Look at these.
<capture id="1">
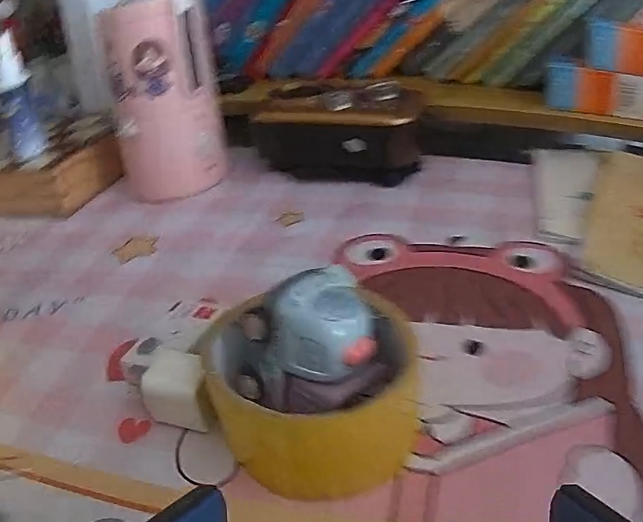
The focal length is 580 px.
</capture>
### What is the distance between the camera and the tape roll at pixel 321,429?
roughly 19.1 cm

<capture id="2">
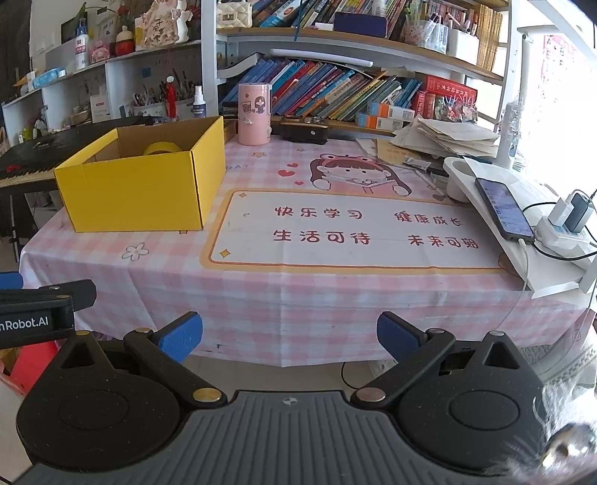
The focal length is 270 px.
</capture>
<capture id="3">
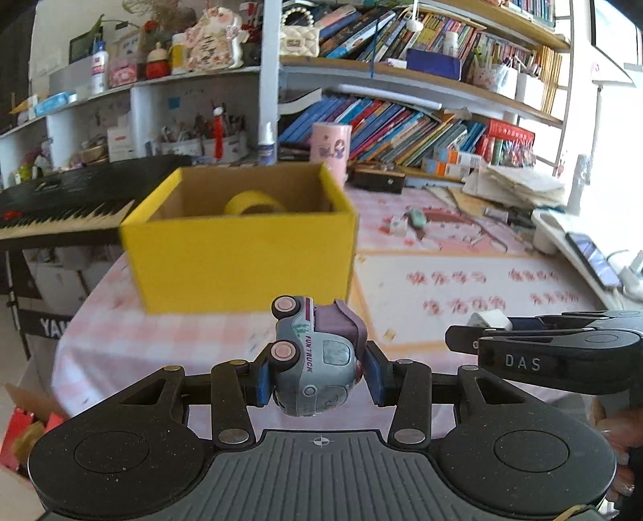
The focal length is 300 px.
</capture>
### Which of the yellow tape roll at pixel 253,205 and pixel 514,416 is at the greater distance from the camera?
the yellow tape roll at pixel 253,205

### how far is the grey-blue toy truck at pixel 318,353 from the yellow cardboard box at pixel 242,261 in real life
roughly 19.1 cm

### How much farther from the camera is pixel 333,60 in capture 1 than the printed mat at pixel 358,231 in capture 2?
16.8 cm

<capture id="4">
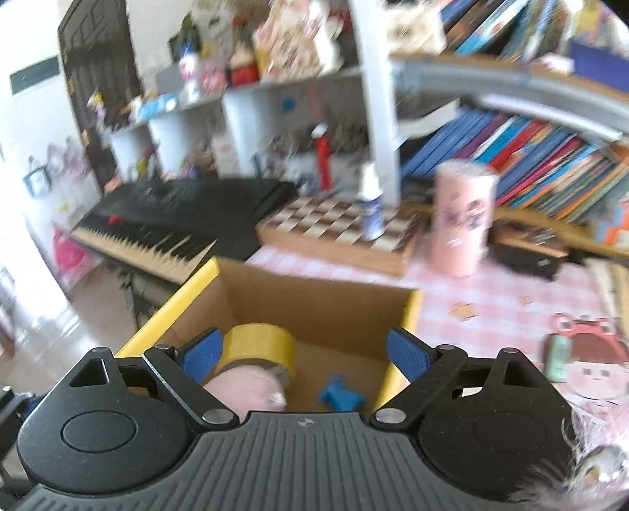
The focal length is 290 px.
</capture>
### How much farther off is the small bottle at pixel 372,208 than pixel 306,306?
roughly 10.6 cm

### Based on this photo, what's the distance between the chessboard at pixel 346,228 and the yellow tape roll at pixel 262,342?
roughly 27.6 cm

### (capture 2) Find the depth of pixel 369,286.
roughly 30.8 cm

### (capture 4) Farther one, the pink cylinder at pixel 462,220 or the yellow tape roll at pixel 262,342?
the pink cylinder

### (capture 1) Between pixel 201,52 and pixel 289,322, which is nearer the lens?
pixel 289,322

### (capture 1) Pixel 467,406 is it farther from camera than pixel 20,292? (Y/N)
N

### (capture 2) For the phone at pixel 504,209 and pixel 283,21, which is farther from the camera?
pixel 283,21

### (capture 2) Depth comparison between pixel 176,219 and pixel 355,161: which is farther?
pixel 355,161

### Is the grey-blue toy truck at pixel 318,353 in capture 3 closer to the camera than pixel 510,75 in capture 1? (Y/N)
Y

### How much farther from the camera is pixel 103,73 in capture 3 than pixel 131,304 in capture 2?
21.1 cm

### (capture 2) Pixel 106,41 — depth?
roughly 60.7 cm

